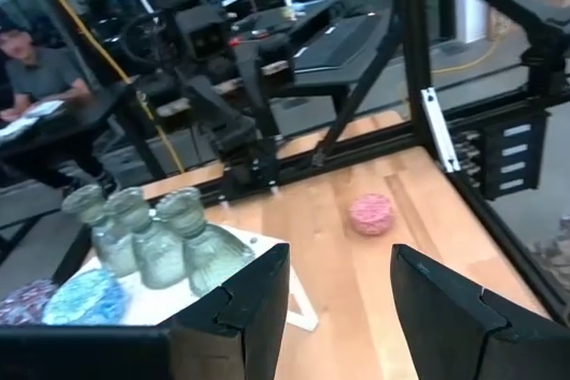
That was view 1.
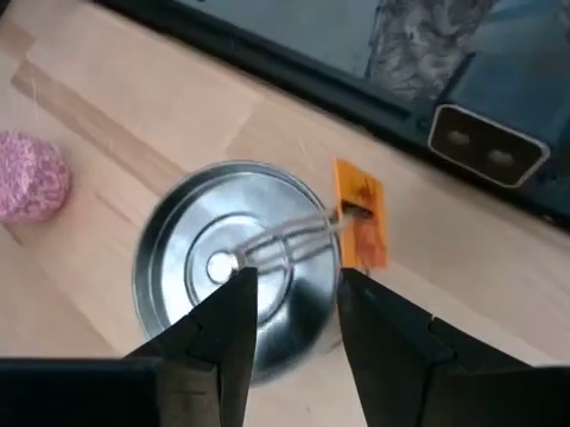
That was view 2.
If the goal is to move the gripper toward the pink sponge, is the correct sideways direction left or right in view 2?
left

